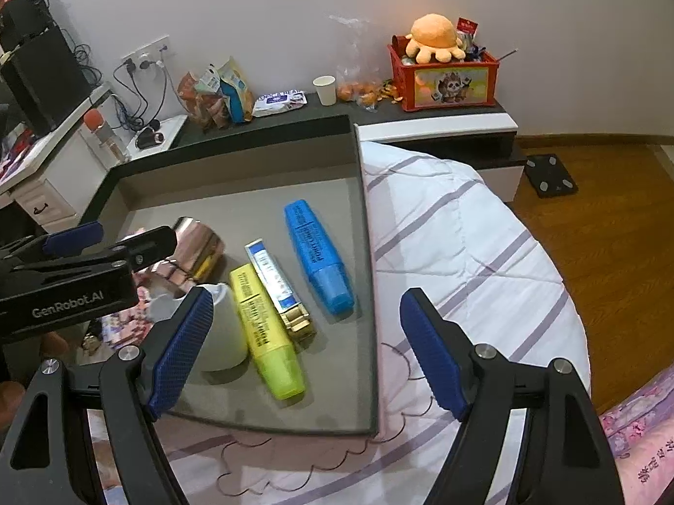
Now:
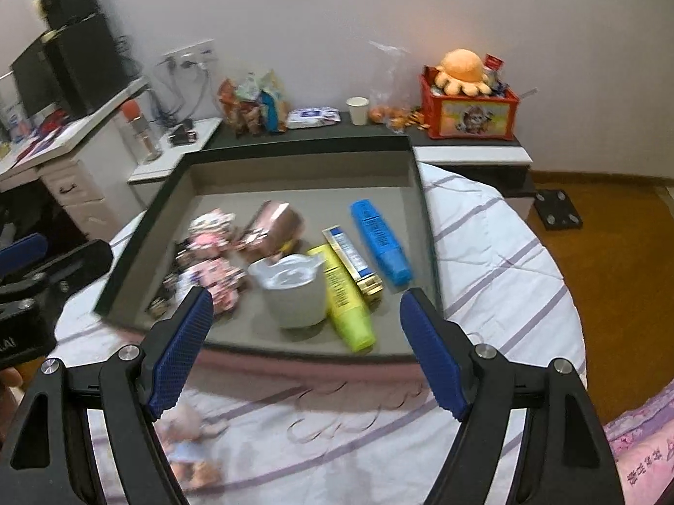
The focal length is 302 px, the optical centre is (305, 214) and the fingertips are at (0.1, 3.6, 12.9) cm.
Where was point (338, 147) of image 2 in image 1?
[274, 138]
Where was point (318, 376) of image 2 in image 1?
[242, 427]
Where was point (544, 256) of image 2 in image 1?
[536, 253]
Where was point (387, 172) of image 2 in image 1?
[333, 162]
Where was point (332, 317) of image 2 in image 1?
[253, 357]
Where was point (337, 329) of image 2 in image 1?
[260, 372]
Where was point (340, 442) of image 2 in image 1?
[272, 501]
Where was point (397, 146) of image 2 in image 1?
[339, 130]
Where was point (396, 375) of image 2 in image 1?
[332, 431]
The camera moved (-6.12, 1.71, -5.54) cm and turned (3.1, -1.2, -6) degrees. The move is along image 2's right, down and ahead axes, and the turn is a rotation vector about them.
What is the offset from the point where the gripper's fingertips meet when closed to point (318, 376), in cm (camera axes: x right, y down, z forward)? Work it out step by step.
Match in image 1: (242, 427)
Lens distortion: too large to triangulate
Depth by eye ~ 19.3 cm
Right of the camera ~ 1.0 cm
Down from the camera ~ 11.5 cm
Offset = (right, down, depth) - fingertips = (1.0, 11.5, 19.3) - (0.1, 3.6, 12.9) = (0.9, 7.9, 6.4) cm
Between the fingers? no
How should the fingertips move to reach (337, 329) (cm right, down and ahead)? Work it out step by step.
Match in image 1: (260, 372)
Lens distortion: too large to triangulate
Depth by eye ~ 22.9 cm
Right of the camera ~ 2.6 cm
Down from the camera ~ 9.2 cm
Offset = (right, down, depth) - fingertips = (2.6, 9.2, 22.9) - (0.1, 3.6, 12.9) = (2.5, 5.6, 10.0) cm
Between the fingers? no
